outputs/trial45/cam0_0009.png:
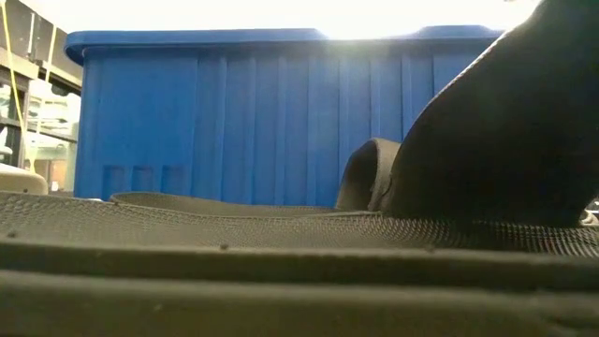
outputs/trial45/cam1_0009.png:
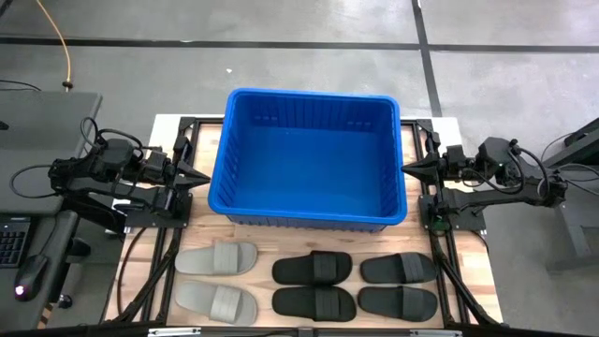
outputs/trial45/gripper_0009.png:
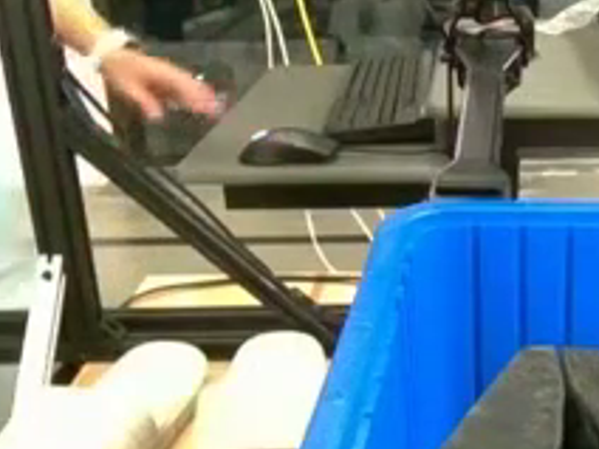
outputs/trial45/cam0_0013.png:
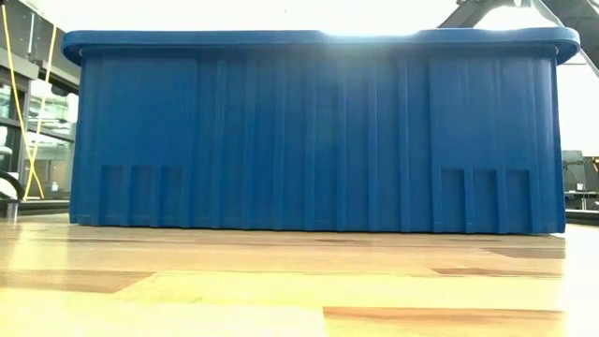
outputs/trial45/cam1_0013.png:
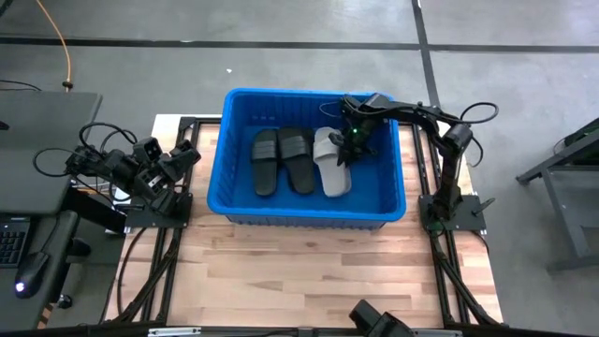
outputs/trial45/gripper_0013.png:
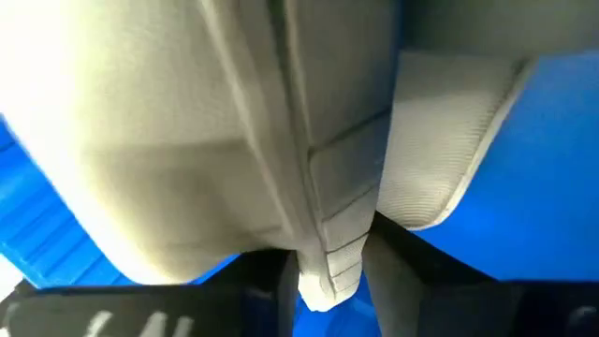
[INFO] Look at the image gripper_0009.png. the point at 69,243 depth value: 34 inches.
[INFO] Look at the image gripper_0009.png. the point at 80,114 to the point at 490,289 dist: 15 inches.
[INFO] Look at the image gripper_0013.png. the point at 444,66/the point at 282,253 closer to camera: The point at 282,253.
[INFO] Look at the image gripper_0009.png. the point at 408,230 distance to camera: 23 inches.
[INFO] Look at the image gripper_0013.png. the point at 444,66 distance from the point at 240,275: 5 inches.
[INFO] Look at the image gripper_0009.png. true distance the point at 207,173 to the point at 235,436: 23 inches.
